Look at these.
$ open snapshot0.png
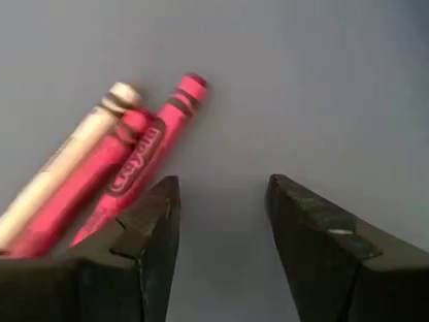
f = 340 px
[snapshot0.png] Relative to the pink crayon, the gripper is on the right.
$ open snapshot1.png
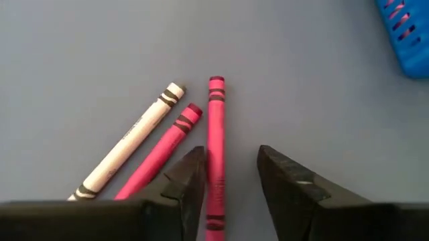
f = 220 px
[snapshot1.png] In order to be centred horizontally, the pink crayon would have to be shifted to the right.
